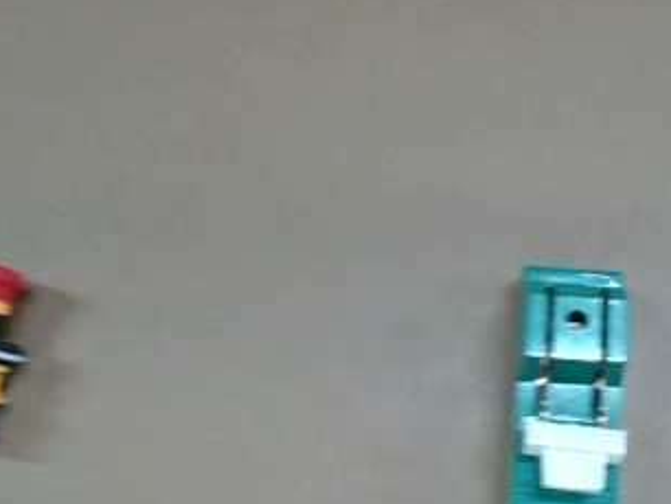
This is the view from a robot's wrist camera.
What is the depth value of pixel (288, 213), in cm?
39.9

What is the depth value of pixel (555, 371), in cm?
32.0

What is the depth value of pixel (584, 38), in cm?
40.7

